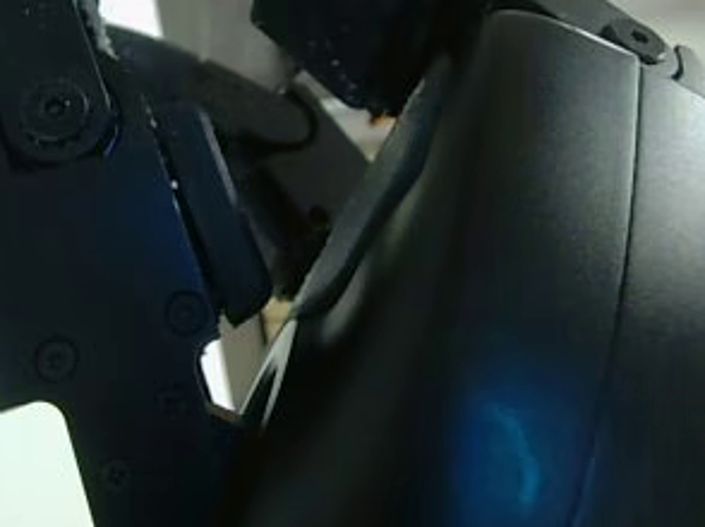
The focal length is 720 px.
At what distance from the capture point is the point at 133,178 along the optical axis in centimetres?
7.3

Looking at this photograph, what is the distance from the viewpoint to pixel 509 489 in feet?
0.187

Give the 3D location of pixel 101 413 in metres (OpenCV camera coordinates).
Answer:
(-0.025, 0.015, 0.070)

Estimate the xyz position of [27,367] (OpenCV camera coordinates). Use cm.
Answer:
(-3.2, 1.0, 7.0)

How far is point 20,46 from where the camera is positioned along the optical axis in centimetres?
7.1

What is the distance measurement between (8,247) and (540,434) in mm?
52

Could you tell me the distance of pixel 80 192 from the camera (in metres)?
0.071

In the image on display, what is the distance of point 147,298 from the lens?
7.2 cm

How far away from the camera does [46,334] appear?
7.0 centimetres

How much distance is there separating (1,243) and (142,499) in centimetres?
2.9

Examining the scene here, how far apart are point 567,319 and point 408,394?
14 millimetres

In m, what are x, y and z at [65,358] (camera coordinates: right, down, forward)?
(-0.028, 0.009, 0.070)

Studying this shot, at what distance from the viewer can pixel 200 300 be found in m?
0.073

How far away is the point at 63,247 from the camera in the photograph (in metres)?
0.071

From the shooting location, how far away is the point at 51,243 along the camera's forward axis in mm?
71
